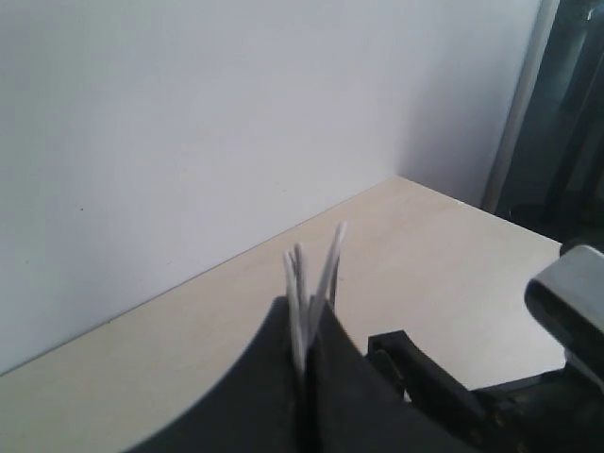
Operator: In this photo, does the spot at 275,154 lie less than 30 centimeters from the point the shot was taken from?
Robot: no
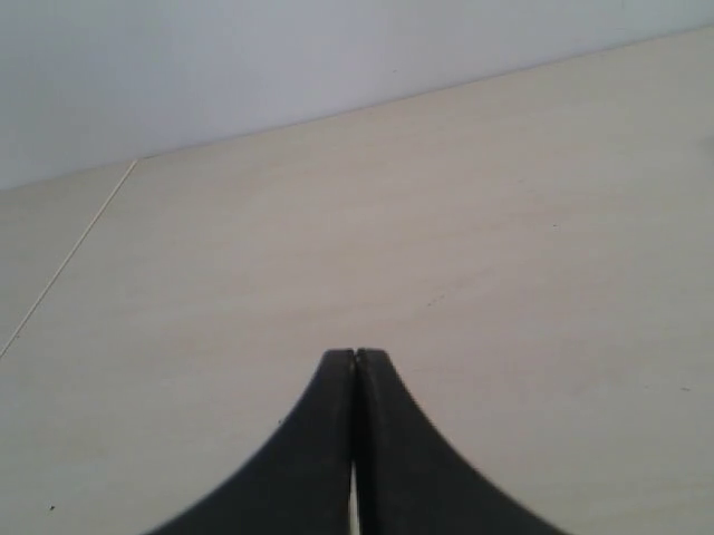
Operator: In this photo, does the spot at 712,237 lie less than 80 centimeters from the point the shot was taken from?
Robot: yes
